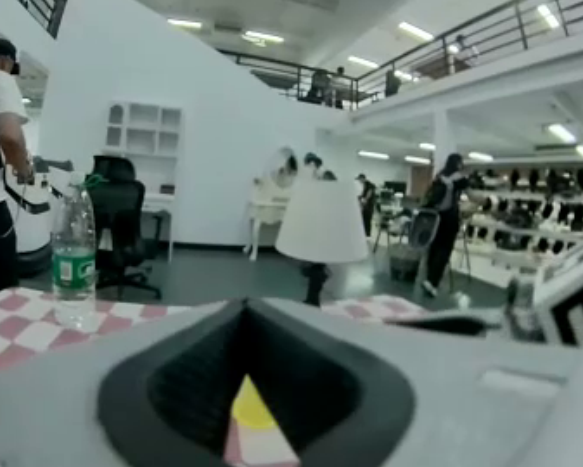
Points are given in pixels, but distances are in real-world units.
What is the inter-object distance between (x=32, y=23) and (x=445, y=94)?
17.108 ft

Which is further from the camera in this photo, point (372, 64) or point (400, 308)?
point (372, 64)

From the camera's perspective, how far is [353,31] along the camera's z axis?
15.460ft

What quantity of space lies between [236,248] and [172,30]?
2946 millimetres

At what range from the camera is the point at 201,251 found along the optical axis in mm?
3098

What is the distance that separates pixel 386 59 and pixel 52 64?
816.6 cm

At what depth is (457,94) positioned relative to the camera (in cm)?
297.8

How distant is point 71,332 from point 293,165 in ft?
10.80

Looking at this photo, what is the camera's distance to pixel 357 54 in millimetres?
6485

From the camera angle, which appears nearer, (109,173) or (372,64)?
(109,173)

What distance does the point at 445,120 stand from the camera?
3237 millimetres

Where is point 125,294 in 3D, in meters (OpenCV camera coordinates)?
(-1.245, 0.531, 1.779)

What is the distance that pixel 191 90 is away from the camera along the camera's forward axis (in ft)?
8.59

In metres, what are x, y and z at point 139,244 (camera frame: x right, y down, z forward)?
(-1.017, 0.113, 1.591)

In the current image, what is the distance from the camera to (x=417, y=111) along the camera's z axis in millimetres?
3627

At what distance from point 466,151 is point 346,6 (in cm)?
424.3

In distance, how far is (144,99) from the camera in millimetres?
2414

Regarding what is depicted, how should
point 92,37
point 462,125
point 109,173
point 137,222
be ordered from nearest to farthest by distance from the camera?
point 109,173 → point 137,222 → point 92,37 → point 462,125

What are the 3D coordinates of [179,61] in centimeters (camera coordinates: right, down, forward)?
(-130.2, -205.0, 246.4)

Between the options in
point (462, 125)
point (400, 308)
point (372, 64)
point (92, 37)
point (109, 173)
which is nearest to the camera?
point (400, 308)

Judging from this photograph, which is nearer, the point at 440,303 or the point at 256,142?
the point at 440,303

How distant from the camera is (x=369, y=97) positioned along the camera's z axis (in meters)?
5.20

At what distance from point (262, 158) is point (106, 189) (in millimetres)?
2149
